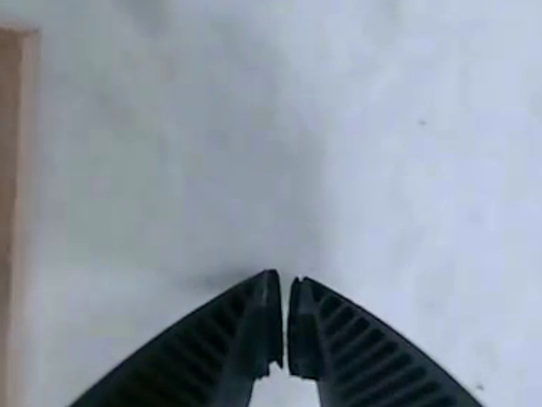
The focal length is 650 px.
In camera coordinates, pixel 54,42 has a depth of 11.1 cm.
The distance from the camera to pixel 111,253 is 12.3 cm.
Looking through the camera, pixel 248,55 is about 11.0 cm away.
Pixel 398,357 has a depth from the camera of 9.9 cm.
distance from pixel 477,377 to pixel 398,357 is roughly 3.8 cm
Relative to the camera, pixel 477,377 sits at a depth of 12.8 cm.
